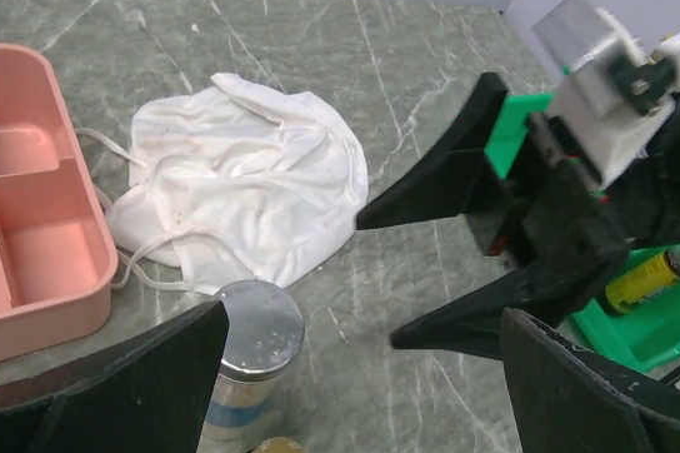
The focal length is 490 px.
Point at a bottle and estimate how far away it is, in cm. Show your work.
Pixel: (643, 283)
Edges: (640, 264), (658, 294)
Size in pixels = √((658 − 640)² + (294 − 264)²) = 35 px
Real size ≈ 3.9 cm
Distance = focal length × real size ÷ size in pixels = 490 × 3.9 ÷ 35 = 54.6 cm
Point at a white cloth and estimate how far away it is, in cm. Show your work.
Pixel: (249, 173)
Edges: (129, 174), (365, 198)
Size in pixels = √((365 − 129)² + (198 − 174)²) = 237 px
Real size ≈ 23.5 cm
Distance = focal length × real size ÷ size in pixels = 490 × 23.5 ÷ 237 = 48.6 cm
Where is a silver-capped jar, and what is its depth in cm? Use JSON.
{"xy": [265, 318], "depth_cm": 27.2}
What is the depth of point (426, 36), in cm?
79.0
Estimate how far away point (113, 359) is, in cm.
9.6
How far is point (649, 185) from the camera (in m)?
0.271
